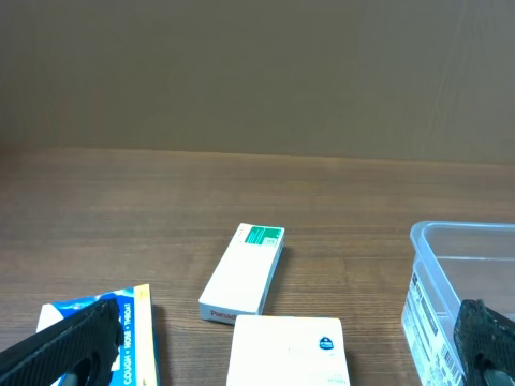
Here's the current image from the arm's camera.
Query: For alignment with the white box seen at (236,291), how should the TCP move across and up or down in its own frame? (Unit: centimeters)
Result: left by 4.6 centimeters / down by 13.5 centimeters
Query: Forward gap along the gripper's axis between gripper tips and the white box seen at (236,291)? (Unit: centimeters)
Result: approximately 16.2 centimeters
